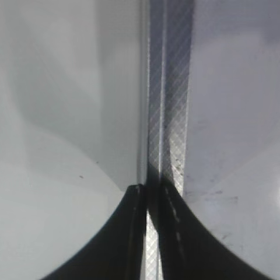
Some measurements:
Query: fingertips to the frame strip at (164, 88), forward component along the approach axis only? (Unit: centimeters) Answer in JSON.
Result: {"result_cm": 1.0}
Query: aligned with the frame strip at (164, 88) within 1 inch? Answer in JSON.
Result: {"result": false}
